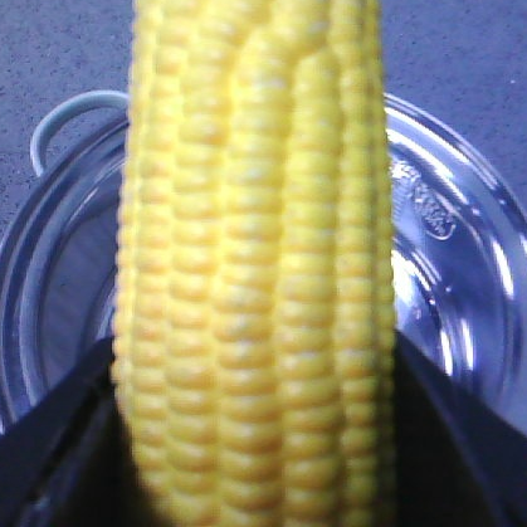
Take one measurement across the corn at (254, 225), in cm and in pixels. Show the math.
Physical span ≈ 4.1 cm
Edges: (120, 225), (390, 225)
Apparent span = 390 − 120 = 270 px
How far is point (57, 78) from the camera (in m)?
0.518
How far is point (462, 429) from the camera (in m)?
0.079
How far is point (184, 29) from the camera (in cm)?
8.8
